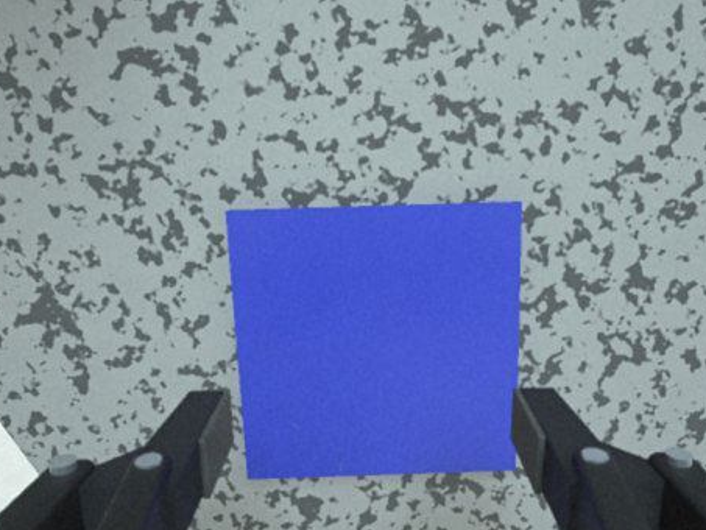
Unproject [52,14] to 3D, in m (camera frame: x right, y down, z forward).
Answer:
(-0.089, -0.074, 0.185)

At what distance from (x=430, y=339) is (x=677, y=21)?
0.404ft

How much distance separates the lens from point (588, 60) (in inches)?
7.21

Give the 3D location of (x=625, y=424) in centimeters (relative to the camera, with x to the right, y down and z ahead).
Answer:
(9.5, 5.6, 20.8)

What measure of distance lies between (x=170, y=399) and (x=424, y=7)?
15.1 cm

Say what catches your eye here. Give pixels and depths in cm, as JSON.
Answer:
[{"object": "tile", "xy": [376, 337], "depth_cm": 20.0}]

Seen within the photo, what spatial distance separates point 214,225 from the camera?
0.196m

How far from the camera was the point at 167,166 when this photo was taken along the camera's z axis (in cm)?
19.3

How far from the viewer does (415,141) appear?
0.189 m

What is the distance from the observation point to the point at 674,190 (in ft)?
0.626

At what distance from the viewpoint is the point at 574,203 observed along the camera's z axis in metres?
0.192

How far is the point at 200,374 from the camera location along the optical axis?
20.7cm

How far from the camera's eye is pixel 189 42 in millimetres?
185
